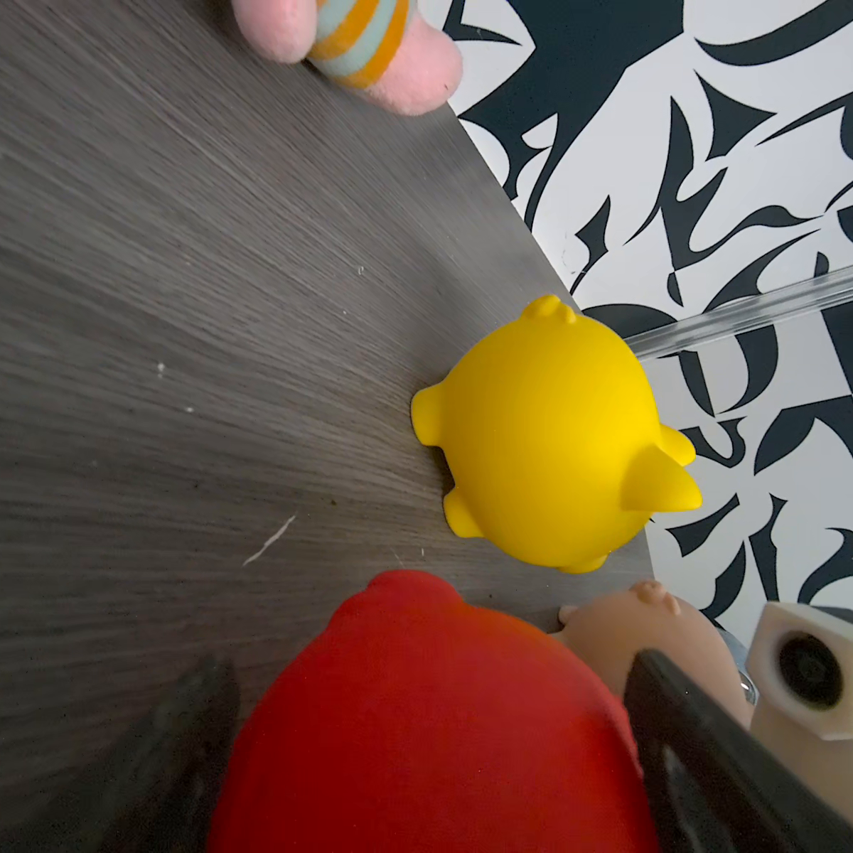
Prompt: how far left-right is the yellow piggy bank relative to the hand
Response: right by 5.9 centimetres

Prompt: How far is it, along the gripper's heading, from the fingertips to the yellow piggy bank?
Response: 10.0 centimetres

